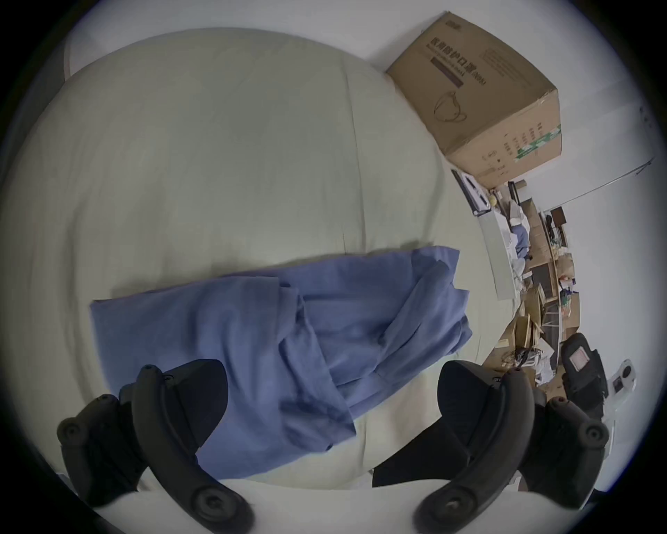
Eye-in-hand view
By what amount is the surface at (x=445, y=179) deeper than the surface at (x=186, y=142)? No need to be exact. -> 284 mm
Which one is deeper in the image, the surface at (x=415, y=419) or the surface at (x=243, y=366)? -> the surface at (x=415, y=419)
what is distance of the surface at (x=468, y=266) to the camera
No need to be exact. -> 390 mm
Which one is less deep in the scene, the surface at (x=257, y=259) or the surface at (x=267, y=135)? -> the surface at (x=257, y=259)
